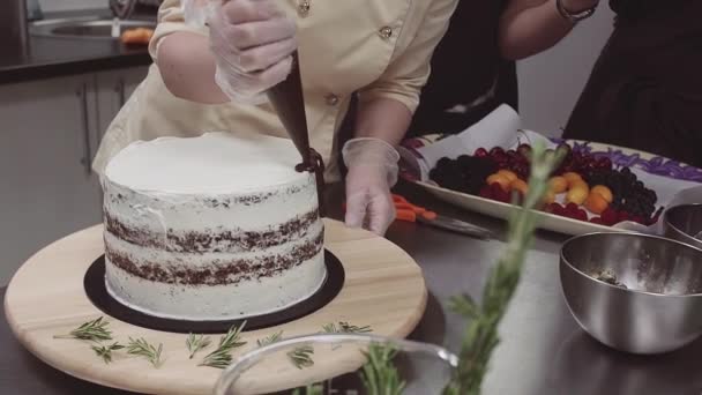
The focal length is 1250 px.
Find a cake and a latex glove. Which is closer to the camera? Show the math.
Cake: at (210, 228), depth ≈ 118.8 cm
Latex glove: at (370, 184), depth ≈ 149.1 cm
Compare the depths: 118.8 < 149.1
Closer: cake
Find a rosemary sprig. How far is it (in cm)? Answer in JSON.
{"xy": [90, 332], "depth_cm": 115.5}
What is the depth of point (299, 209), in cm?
123.7
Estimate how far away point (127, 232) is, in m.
1.212
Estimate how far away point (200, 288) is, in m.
1.201
